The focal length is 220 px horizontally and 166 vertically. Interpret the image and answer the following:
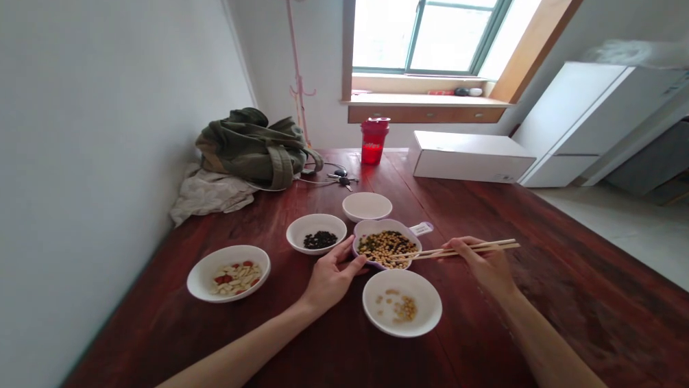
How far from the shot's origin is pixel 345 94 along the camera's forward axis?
1.683 metres

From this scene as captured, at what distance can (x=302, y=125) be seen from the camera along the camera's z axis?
5.520 feet

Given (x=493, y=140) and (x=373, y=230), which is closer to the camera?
(x=373, y=230)

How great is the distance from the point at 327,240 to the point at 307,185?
0.880 feet

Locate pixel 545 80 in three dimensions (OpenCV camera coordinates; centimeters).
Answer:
(164.7, -123.3, 172.4)

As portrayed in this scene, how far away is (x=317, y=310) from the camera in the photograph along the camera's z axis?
305 millimetres

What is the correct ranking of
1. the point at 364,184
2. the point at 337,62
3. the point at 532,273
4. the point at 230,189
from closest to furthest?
the point at 532,273 < the point at 230,189 < the point at 364,184 < the point at 337,62

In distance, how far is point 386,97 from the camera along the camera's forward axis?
185.1 centimetres

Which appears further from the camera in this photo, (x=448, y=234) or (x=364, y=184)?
(x=364, y=184)

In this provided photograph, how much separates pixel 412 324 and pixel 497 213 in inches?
17.89

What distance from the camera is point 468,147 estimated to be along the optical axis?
26.79 inches

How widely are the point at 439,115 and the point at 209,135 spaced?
2030mm

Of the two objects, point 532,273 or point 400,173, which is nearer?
point 532,273

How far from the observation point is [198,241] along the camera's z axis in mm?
479

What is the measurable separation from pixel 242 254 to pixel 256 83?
4.888ft

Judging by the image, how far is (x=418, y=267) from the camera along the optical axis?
1.453ft

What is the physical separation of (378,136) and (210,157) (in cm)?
49.8

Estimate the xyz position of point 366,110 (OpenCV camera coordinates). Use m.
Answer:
(0.190, -0.947, 1.885)

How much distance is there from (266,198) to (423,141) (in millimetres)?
549

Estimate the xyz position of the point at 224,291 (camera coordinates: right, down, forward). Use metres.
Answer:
(-0.198, 0.216, 0.366)

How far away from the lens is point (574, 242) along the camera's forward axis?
485 millimetres

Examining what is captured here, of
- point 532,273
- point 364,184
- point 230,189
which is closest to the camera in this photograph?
point 532,273

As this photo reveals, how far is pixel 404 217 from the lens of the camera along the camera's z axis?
1.785 ft
